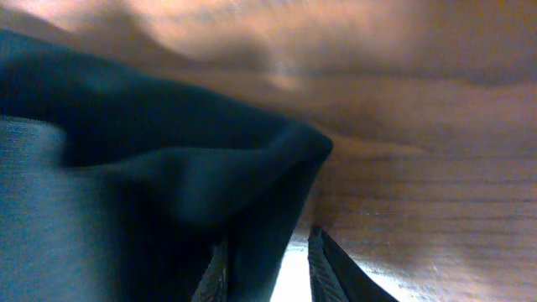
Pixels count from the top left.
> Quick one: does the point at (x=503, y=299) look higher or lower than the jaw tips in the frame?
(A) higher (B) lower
B
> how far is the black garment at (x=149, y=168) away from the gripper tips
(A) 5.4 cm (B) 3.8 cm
A
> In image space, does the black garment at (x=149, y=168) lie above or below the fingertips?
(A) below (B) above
B
